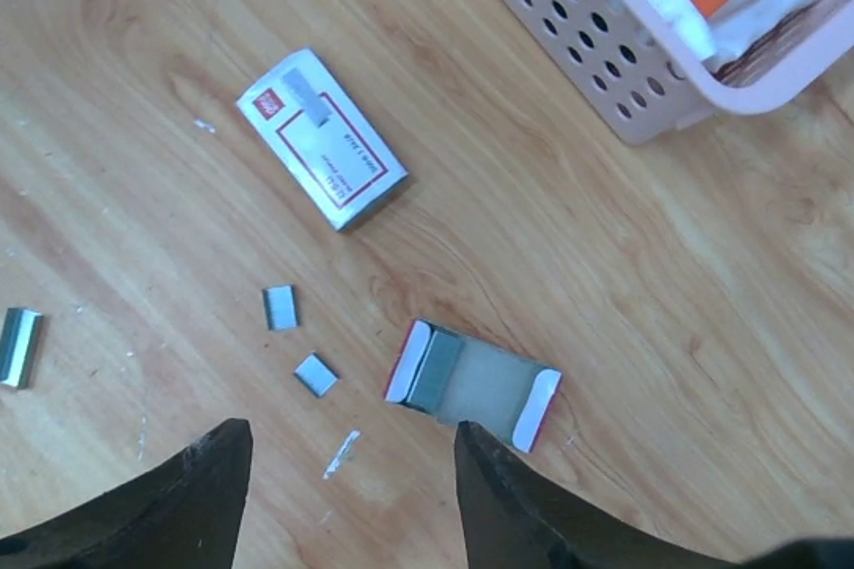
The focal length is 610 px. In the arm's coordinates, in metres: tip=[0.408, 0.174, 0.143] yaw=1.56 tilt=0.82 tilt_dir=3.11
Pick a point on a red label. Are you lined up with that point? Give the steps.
Red label: at (268, 102)
Where the gripper would land, going straight down: (357, 385)
Offset right in the image ≈ -0.037 m
Offset up in the image ≈ 0.120 m
Image right, in the arm's axes = (cos(yaw), sin(yaw)) = (cos(1.56), sin(1.56)) = (0.011, 1.000)
Image up, in the arm's axes = (-sin(yaw), cos(yaw)) = (-1.000, 0.011)
Move = offset right × image right + offset up × image up = -0.037 × (0.011, 1.000) + 0.120 × (-1.000, 0.011) = (-0.120, -0.036) m
Goal = tip + move = (0.408, 0.174) + (-0.120, -0.036) = (0.288, 0.138) m
Length of the move = √((-0.120)² + (-0.036)²) = 0.125 m
Lined up (within 0.02 m)? 0.125 ≥ 0.02, so no
